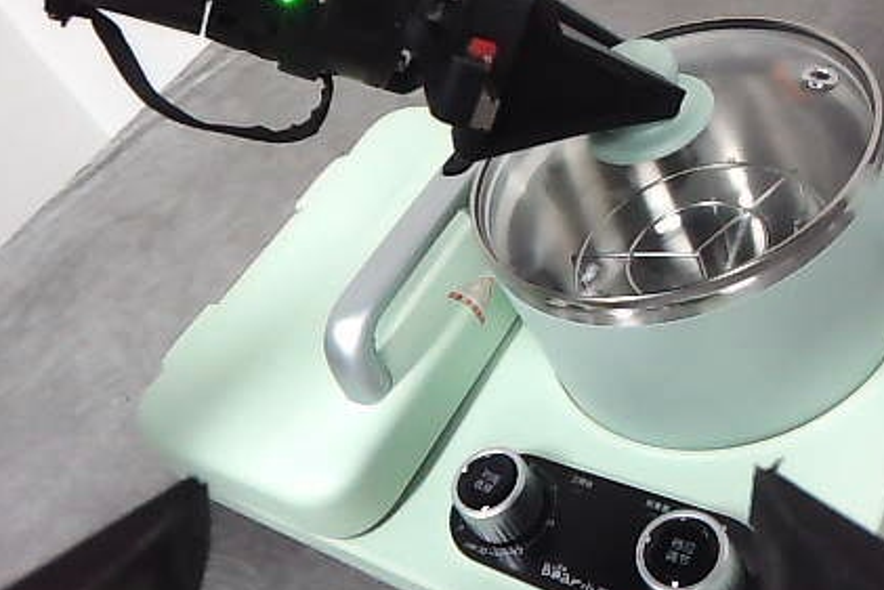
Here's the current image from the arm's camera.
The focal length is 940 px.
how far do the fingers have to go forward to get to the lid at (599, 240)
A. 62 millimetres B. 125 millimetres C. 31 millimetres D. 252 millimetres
D
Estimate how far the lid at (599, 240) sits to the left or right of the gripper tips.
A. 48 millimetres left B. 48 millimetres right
B
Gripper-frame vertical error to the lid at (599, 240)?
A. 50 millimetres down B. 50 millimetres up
A
